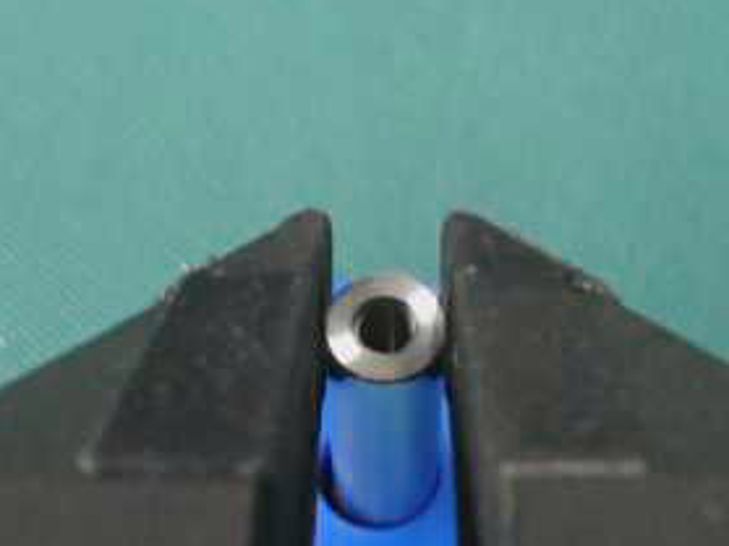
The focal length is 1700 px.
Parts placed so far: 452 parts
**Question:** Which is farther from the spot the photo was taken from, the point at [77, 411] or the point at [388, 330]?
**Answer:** point at [388, 330]

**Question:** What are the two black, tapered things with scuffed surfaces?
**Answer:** Gripper fingers

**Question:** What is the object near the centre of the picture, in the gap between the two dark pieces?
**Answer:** A shiny metal ring

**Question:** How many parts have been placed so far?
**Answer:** 452 parts

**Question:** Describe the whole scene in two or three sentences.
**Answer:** Two black gripper fingers reach in from the bottom left and right, with a silver metal ring between them. A blue piece with a rounded recess or reflection lies just below the ring. The background is a plain teal-green surface.

